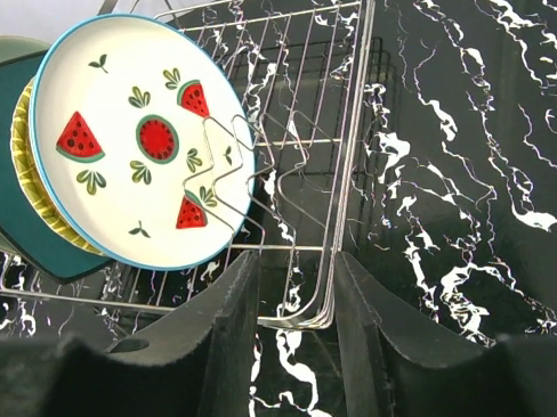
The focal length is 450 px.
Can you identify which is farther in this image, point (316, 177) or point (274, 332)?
point (316, 177)

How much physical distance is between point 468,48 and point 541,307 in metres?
0.270

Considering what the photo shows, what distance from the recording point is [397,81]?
0.456m

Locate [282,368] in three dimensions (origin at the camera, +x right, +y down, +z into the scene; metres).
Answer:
(0.003, 0.128, 0.358)

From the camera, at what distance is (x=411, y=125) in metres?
0.424

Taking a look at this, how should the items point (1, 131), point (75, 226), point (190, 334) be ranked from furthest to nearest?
point (1, 131) → point (75, 226) → point (190, 334)

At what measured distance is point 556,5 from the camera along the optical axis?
1.416 feet

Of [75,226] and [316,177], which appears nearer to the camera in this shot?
[75,226]

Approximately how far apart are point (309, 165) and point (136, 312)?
0.719 ft

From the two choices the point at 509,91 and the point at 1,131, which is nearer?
the point at 1,131

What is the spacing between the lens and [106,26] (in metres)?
0.335

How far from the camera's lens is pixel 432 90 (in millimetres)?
435

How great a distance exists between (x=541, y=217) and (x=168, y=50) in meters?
0.335

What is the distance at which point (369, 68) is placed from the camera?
0.478 m

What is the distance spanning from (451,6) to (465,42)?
0.199 ft

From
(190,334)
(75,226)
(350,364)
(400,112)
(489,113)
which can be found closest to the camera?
(190,334)

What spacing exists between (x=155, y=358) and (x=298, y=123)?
42.6 cm

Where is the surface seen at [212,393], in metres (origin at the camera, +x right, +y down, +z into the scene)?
(-0.011, 0.031, 0.076)

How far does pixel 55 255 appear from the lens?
36.6 cm

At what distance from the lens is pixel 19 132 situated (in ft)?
1.082

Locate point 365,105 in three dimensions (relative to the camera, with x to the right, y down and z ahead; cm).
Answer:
(9.0, -10.6, 45.5)

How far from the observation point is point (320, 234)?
404 mm

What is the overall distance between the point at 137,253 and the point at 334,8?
1.267 ft
